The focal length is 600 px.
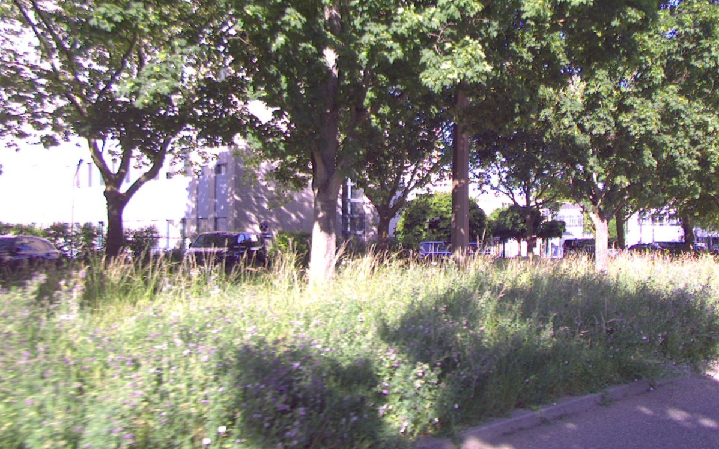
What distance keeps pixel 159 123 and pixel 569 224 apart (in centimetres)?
4546

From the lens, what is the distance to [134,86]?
364 inches

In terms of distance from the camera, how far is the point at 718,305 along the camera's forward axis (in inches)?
320

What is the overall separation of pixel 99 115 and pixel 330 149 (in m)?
4.59

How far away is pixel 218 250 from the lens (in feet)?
72.7

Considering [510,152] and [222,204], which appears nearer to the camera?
[510,152]

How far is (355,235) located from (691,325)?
30993 mm

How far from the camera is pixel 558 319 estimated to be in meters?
5.77

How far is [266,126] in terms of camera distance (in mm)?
12401

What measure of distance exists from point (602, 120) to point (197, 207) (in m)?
27.0

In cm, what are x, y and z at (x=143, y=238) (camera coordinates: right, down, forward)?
(-1051, 64, 2985)

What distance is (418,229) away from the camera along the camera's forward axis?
45496 millimetres

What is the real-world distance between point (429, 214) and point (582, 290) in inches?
1457

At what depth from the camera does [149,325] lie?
4745 mm

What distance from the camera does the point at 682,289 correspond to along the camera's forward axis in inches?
280

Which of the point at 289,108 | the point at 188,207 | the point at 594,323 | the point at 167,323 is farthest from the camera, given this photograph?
the point at 188,207

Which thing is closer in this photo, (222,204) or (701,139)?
(701,139)

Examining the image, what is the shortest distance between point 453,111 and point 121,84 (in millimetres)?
7489

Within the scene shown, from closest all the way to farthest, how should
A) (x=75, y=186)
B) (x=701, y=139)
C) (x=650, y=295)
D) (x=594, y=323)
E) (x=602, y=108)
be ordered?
(x=594, y=323), (x=650, y=295), (x=602, y=108), (x=701, y=139), (x=75, y=186)

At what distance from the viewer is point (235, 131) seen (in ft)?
41.6

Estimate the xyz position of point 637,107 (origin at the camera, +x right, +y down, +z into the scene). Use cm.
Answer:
(836, -339, 1754)

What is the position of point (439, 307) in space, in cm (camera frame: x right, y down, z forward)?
(78, 77, 571)
